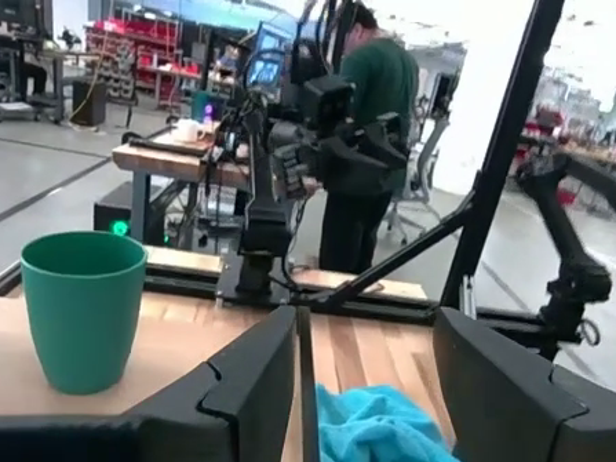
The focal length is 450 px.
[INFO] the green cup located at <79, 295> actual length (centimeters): 11.6
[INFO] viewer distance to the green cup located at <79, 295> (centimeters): 27.7
